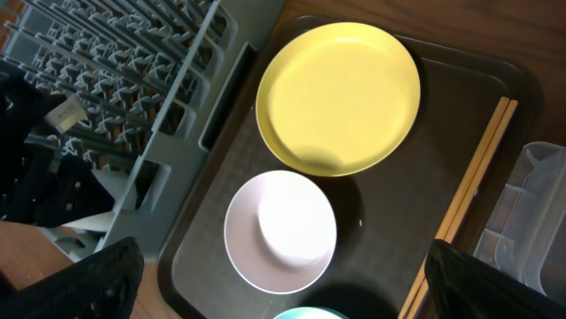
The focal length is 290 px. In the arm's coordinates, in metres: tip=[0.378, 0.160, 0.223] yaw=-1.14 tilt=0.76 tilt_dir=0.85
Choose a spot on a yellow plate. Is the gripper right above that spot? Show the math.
Yellow plate: at (339, 93)
Spot straight below the gripper: (357, 242)
Offset right in the image ≈ -0.011 m
Offset up in the image ≈ 0.169 m
Image right, in the arm's axes = (cos(yaw), sin(yaw)) = (cos(-1.14), sin(-1.14)) = (0.418, -0.909)
Image up, in the arm's axes = (-sin(yaw), cos(yaw)) = (0.909, 0.418)
Move = offset right * image right + offset up * image up = -0.011 * (0.418, -0.909) + 0.169 * (0.909, 0.418) = (0.149, 0.081) m
New position = tip + move = (0.378, 0.160) + (0.149, 0.081) = (0.527, 0.241) m
Distance to move = sqrt(0.149^2 + 0.081^2) = 0.170 m
Lined up (within 0.02 m)? 0.170 >= 0.02, so no
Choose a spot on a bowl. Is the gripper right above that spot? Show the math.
Bowl: at (279, 222)
Spot straight below the gripper: (357, 242)
Offset right in the image ≈ -0.086 m
Offset up in the image ≈ 0.020 m
Image right, in the arm's axes = (cos(yaw), sin(yaw)) = (cos(-1.14), sin(-1.14)) = (0.418, -0.909)
Image up, in the arm's axes = (-sin(yaw), cos(yaw)) = (0.909, 0.418)
Move = offset right * image right + offset up * image up = -0.086 * (0.418, -0.909) + 0.020 * (0.909, 0.418) = (-0.018, 0.087) m
New position = tip + move = (0.378, 0.160) + (-0.018, 0.087) = (0.360, 0.247) m
Distance to move = sqrt((-0.018)^2 + 0.087^2) = 0.089 m
Lined up (within 0.02 m)? 0.089 >= 0.02, so no
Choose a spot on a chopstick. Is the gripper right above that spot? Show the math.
Chopstick: at (506, 107)
Spot straight below the gripper: (357, 242)
Offset right in the image ≈ 0.149 m
Offset up in the image ≈ 0.127 m
Image right, in the arm's axes = (cos(yaw), sin(yaw)) = (cos(-1.14), sin(-1.14)) = (0.418, -0.909)
Image up, in the arm's axes = (-sin(yaw), cos(yaw)) = (0.909, 0.418)
Move = offset right * image right + offset up * image up = 0.149 * (0.418, -0.909) + 0.127 * (0.909, 0.418) = (0.178, -0.082) m
New position = tip + move = (0.378, 0.160) + (0.178, -0.082) = (0.556, 0.078) m
Distance to move = sqrt(0.178^2 + (-0.082)^2) = 0.196 m
Lined up (within 0.02 m)? 0.196 >= 0.02, so no
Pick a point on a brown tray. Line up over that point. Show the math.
Brown tray: at (393, 196)
Spot straight below the gripper: (357, 242)
Offset right in the image ≈ 0.040 m
Offset up in the image ≈ 0.047 m
Image right, in the arm's axes = (cos(yaw), sin(yaw)) = (cos(-1.14), sin(-1.14)) = (0.418, -0.909)
Image up, in the arm's axes = (-sin(yaw), cos(yaw)) = (0.909, 0.418)
Move = offset right * image right + offset up * image up = 0.040 * (0.418, -0.909) + 0.047 * (0.909, 0.418) = (0.059, -0.017) m
New position = tip + move = (0.378, 0.160) + (0.059, -0.017) = (0.437, 0.143) m
Distance to move = sqrt(0.059^2 + (-0.017)^2) = 0.061 m
Lined up before moving (within 0.02 m)? 0.061 >= 0.02, so no
